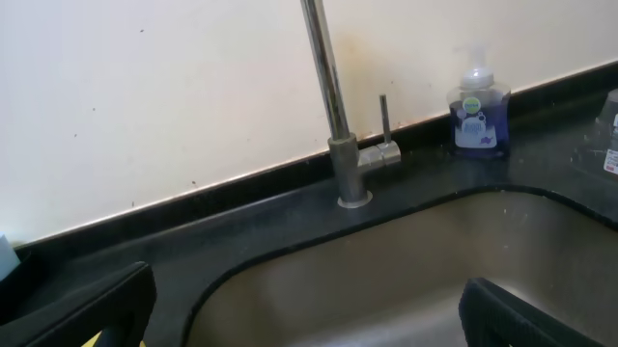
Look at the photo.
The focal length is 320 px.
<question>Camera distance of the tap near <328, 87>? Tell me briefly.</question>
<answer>Looks like 14.6 inches.</answer>
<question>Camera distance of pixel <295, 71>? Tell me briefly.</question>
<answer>Looks like 17.9 inches.</answer>
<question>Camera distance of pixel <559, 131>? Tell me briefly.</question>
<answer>Looks like 18.3 inches.</answer>
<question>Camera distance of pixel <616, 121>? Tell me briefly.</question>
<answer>Looks like 13.4 inches.</answer>
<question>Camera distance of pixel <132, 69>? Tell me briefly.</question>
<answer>Looks like 16.7 inches.</answer>
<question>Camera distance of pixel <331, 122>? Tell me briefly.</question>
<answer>Looks like 15.3 inches.</answer>
